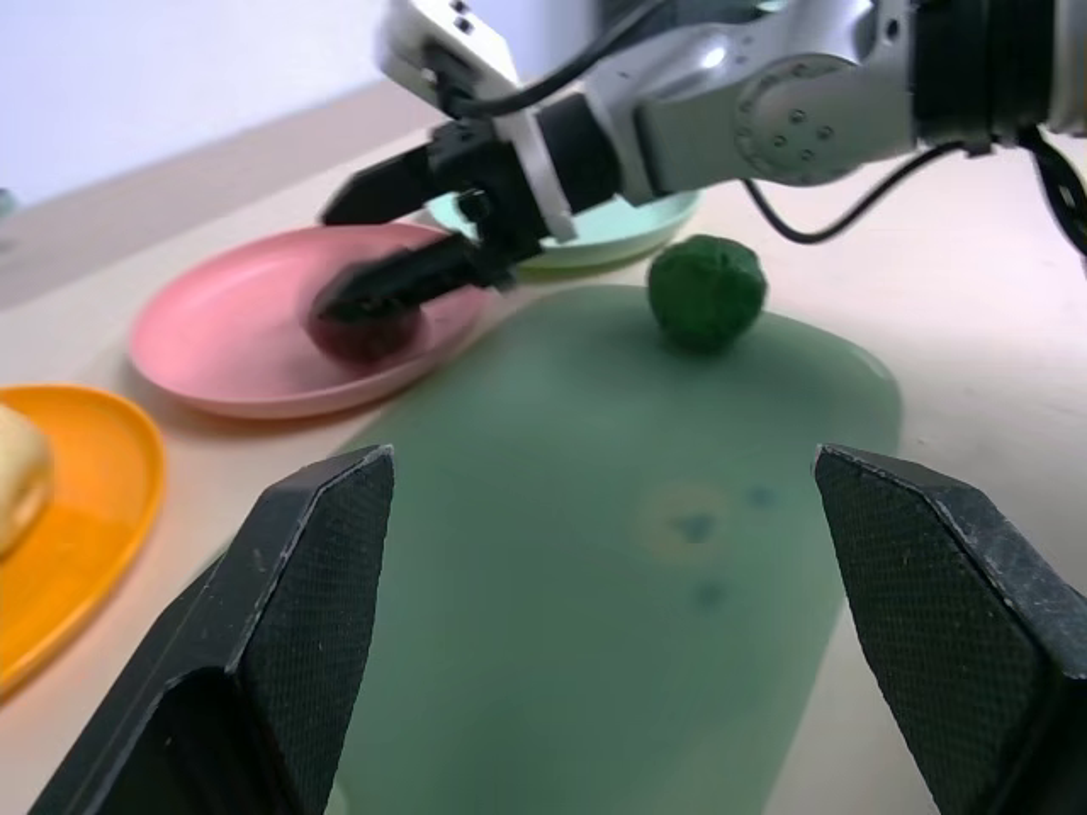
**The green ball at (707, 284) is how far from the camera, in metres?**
0.317

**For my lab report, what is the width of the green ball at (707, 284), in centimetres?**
5.5

